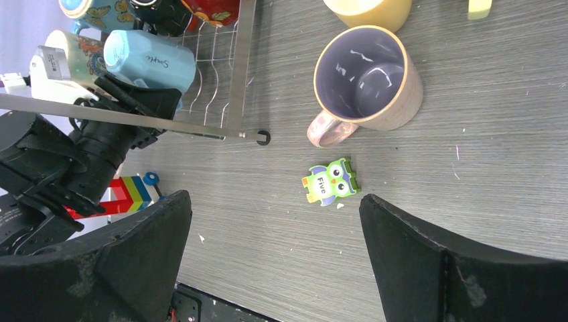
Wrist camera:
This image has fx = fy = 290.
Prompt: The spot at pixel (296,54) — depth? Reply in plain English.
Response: Its depth is about 423 mm.

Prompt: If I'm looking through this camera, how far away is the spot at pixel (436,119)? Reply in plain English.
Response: Close to 329 mm.

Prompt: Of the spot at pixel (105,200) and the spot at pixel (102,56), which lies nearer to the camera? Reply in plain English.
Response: The spot at pixel (102,56) sits closer.

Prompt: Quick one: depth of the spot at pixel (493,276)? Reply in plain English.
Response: Estimated at 58 mm.

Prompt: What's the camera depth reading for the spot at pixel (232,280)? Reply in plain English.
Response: Somewhere near 499 mm.

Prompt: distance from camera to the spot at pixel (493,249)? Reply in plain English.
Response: The spot at pixel (493,249) sits about 80 mm away.

